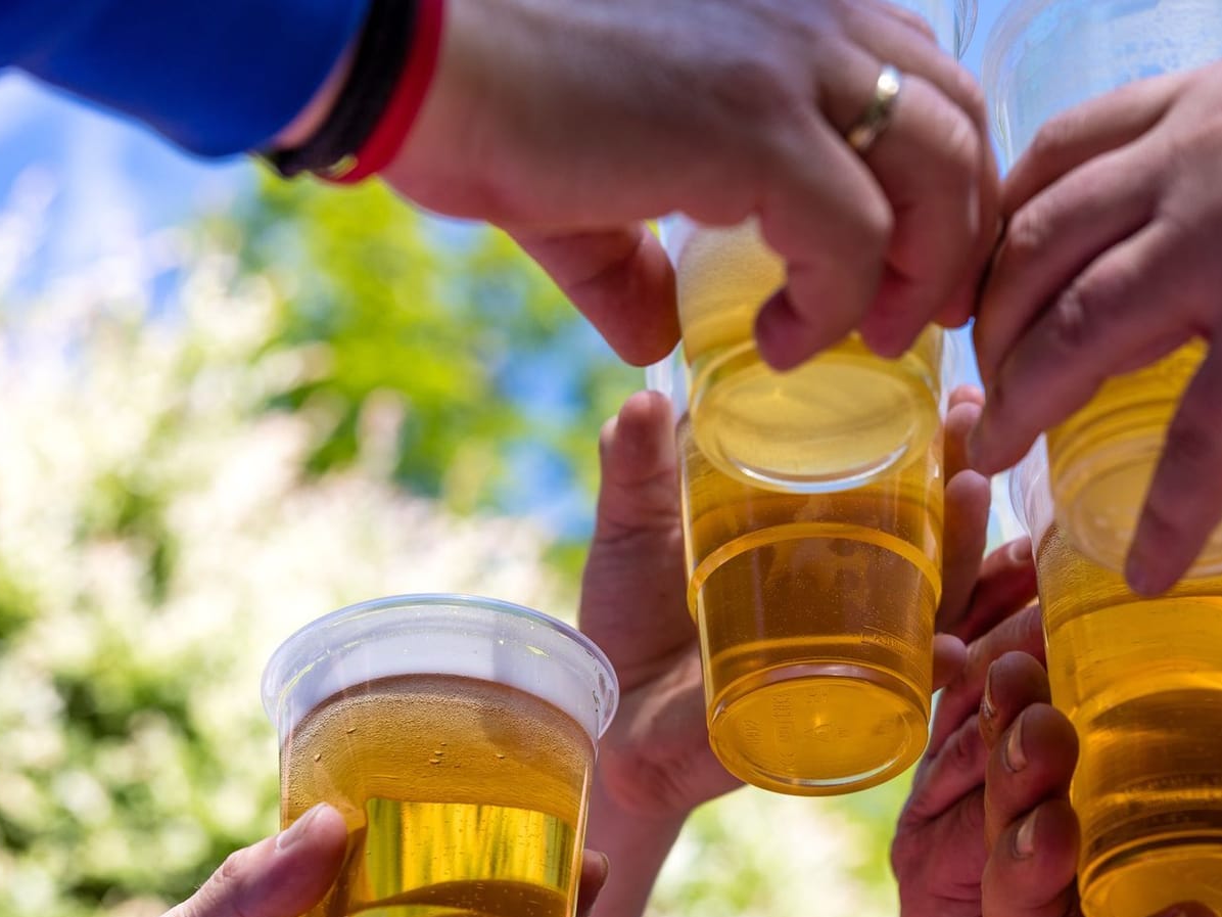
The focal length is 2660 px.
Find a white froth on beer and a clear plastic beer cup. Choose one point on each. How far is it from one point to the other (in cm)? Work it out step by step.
White froth on beer: pixel (439, 651), depth ≈ 68.6 cm
Clear plastic beer cup: pixel (1195, 729), depth ≈ 65.3 cm
Difference across the image ≈ 19.2 cm
Depth difference = 68.6 − 65.3 = 3.3 cm
Total distance = √(difference across the image² + depth difference²) = √(19.2² + 3.3²) = 19.5 cm
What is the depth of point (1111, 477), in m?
0.64
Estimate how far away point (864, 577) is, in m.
0.69
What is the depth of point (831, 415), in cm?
65.8
